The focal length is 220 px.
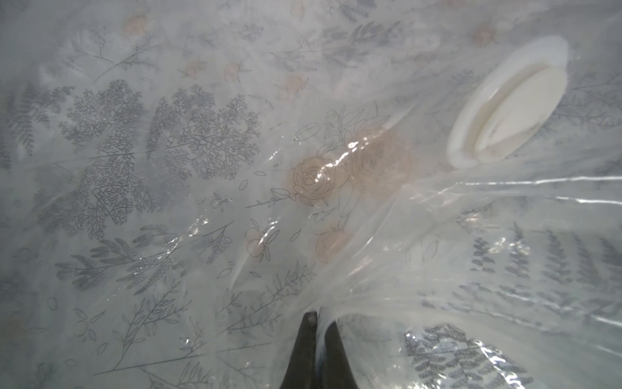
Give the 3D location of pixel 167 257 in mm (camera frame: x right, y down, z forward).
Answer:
(-87, 35, 130)

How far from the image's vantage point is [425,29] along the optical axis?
0.151m

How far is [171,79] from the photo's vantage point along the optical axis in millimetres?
157

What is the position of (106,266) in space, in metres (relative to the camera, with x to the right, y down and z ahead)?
(-0.125, 0.041, 0.131)

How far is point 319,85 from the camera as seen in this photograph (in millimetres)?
147

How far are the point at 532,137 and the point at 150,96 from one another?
0.813ft

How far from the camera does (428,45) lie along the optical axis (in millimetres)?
148

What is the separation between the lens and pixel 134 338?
0.121 meters

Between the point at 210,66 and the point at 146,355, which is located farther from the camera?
the point at 210,66

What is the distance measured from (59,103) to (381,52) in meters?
0.234

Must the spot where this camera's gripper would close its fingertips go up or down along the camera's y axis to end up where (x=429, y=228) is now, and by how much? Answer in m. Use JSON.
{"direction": "up", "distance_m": 0.033}

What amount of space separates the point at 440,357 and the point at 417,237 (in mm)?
56

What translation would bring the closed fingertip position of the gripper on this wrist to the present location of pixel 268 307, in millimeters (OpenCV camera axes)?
(-25, 8, 24)

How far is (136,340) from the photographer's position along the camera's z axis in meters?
0.121

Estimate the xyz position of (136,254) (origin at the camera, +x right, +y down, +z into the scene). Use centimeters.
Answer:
(-10.7, 3.4, 13.2)

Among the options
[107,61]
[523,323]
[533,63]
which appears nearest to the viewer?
[523,323]

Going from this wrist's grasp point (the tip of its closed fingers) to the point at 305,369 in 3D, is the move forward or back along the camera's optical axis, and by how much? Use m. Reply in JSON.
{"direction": "back", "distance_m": 0.030}

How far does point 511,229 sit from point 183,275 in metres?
0.185

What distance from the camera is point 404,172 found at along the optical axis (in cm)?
12.9

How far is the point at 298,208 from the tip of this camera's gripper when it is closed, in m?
0.055

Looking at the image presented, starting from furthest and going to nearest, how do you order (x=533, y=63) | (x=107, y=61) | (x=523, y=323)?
(x=107, y=61)
(x=533, y=63)
(x=523, y=323)

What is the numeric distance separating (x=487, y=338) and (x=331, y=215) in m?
0.096

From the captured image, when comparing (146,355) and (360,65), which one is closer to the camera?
(146,355)

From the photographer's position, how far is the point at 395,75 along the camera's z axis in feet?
0.475

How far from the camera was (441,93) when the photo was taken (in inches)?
5.46

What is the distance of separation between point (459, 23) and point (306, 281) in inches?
7.49

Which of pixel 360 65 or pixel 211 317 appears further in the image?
pixel 360 65
